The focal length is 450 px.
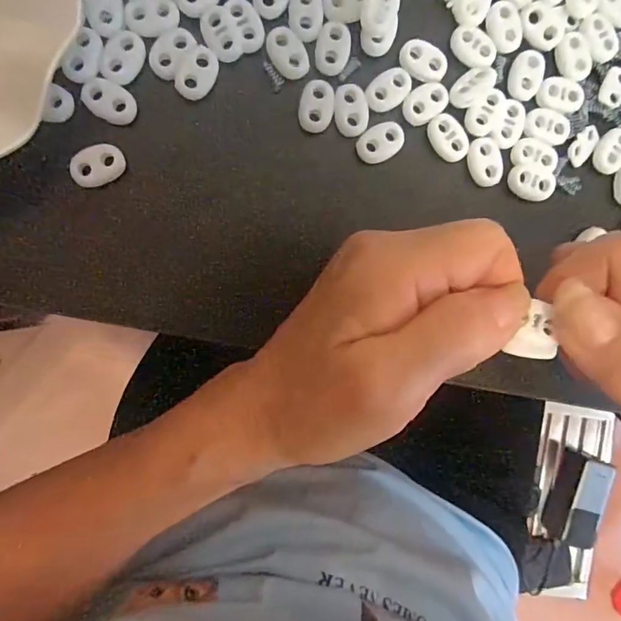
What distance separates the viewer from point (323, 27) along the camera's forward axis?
198 millimetres

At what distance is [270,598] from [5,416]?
0.81 meters

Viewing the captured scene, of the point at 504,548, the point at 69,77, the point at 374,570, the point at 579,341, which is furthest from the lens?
the point at 504,548

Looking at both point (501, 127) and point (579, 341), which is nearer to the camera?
point (579, 341)

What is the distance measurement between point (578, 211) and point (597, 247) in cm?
9.2

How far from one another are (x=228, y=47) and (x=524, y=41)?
13.9 centimetres

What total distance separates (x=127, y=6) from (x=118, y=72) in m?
0.03

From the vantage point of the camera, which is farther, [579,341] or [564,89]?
[564,89]

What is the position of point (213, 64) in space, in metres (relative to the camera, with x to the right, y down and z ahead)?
(-0.042, -0.106, 0.194)

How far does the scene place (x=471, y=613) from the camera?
26.6 centimetres

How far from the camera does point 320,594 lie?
0.24 meters

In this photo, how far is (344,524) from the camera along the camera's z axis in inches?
10.33

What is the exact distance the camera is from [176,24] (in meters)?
0.19

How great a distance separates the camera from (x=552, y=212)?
219 millimetres

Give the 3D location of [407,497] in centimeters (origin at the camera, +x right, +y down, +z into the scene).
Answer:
(6.7, 12.9, 31.0)

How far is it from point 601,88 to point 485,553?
316 mm

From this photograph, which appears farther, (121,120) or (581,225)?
(581,225)

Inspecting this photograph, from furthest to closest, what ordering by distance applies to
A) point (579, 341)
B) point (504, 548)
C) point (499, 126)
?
1. point (504, 548)
2. point (499, 126)
3. point (579, 341)

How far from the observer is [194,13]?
19.1 cm

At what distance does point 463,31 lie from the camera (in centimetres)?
20.6

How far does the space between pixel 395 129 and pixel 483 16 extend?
0.07 meters

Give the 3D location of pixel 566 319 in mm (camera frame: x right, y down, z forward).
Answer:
(80, 3, 141)

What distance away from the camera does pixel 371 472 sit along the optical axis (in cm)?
31.2
